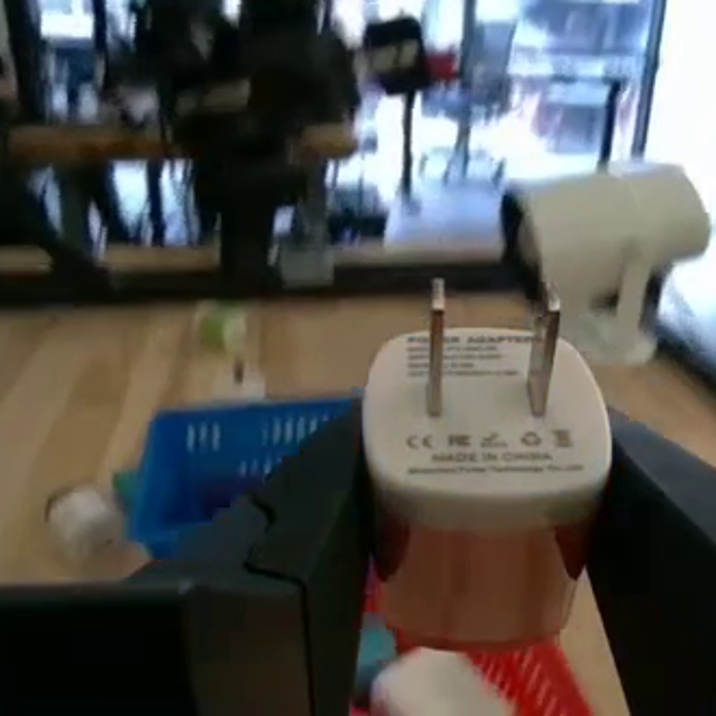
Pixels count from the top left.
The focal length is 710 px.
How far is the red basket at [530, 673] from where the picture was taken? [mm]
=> ~259 millimetres
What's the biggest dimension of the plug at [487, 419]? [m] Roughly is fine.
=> ~0.04 metres
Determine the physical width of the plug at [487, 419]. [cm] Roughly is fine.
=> ~3 centimetres
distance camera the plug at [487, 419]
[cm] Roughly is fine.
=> ~9 centimetres
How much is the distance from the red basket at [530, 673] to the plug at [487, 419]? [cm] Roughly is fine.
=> ~21 centimetres
